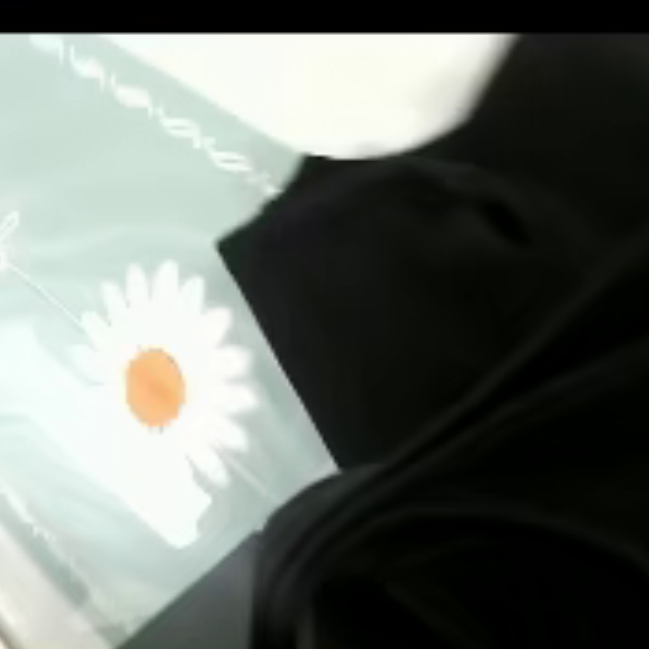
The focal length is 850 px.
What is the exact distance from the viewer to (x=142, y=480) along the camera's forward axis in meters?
0.435

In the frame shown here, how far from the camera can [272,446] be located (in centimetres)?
38.6

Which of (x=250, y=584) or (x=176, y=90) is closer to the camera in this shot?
(x=250, y=584)

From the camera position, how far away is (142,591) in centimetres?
43.9

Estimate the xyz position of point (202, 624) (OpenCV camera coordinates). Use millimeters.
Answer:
(-20, 50, 138)

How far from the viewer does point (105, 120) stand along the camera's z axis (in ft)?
1.435

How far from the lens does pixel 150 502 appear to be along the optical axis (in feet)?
1.419

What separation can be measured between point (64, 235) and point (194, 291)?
96mm

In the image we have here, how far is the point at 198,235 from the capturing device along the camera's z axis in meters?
0.407

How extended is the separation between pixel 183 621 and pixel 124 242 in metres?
0.316

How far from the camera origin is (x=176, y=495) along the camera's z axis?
423mm

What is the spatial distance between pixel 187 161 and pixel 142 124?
0.035 metres

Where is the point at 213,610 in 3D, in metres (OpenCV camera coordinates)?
(-0.019, 0.050, 0.144)

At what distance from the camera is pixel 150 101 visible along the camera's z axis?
0.421 metres

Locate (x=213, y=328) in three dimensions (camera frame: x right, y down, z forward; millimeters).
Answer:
(-53, 2, 405)

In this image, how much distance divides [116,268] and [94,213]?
3.3 centimetres

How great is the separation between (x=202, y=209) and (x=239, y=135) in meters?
0.039

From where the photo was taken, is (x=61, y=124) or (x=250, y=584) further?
(x=61, y=124)

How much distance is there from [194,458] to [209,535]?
39 mm

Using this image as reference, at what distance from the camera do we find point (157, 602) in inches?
17.06
